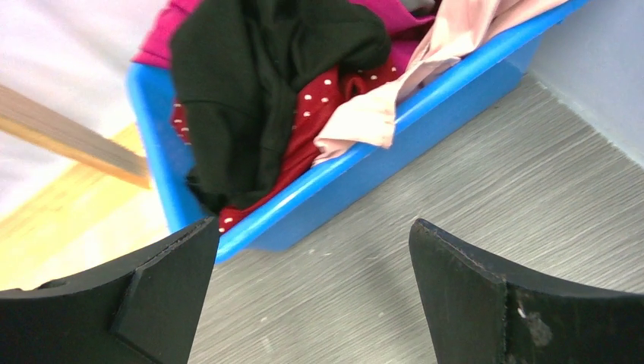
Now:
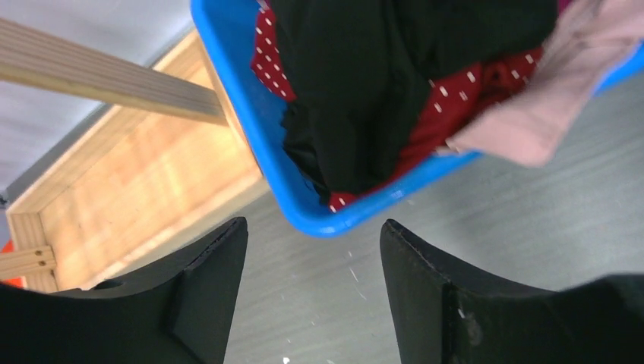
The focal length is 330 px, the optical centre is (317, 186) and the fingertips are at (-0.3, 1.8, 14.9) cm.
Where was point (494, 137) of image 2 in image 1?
[344, 120]
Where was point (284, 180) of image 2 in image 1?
[179, 206]
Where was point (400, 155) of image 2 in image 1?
[283, 168]
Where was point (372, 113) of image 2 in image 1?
[246, 118]
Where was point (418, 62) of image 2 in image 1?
[280, 70]
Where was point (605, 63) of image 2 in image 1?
[439, 73]
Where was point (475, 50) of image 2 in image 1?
[324, 56]
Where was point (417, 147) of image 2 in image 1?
[296, 157]
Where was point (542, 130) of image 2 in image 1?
[380, 107]
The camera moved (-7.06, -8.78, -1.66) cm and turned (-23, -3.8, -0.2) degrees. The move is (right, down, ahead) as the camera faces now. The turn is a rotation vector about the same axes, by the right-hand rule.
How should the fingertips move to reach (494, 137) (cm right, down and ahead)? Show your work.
Same point in image 1: (344, 120)
Lens distortion: small
With the camera's turn undone = (344, 120) rotated by (23, 3.8, 0.2) degrees = (374, -40)
Shift in y = -40 - 137 = -177 px
Pixels from centre = -40 - 186 = -226 px
Depth = (focal length * move down - pixels from centre * move ahead) / shift = (330 * (-8.78) - (-226) * (-1.66)) / (-177) = (-2897.4 - 375.16) / (-177) = -3272.56 / (-177) = 18.5 cm
Right of the camera = (x - centre x) * depth / focal length = (494 - 317) * 18.5 / 330 = 9.9 cm
Down from the camera = (y - centre y) * depth / focal length = (137 - 186) * 18.5 / 330 = -2.7 cm
From the fingertips = (right, down, depth) - fingertips = (9.9, -2.7, 18.5) - (-0.3, 1.8, 14.9) = (10.2, -4.5, 3.6) cm
Would closing now pinch that exact spot? no
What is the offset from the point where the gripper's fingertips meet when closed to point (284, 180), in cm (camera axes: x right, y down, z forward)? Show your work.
Same point in image 1: (179, 206)
Lens distortion: small
With the camera's turn undone = (179, 206) rotated by (23, 3.8, 0.2) degrees = (197, 70)
Shift in y = 70 - 180 = -110 px
Pixels from centre = 70 - 186 = -116 px
Depth = (focal length * move down - pixels from centre * move ahead) / shift = (330 * (-8.78) - (-116) * (-1.66)) / (-110) = (-2897.4 - 192.56) / (-110) = -3089.96 / (-110) = 28.1 cm
Right of the camera = (x - centre x) * depth / focal length = (284 - 317) * 28.1 / 330 = -2.8 cm
Down from the camera = (y - centre y) * depth / focal length = (180 - 186) * 28.1 / 330 = -0.5 cm
From the fingertips = (right, down, depth) - fingertips = (-2.8, -0.5, 28.1) - (-0.3, 1.8, 14.9) = (-2.5, -2.3, 13.2) cm
Would closing now pinch that exact spot? no
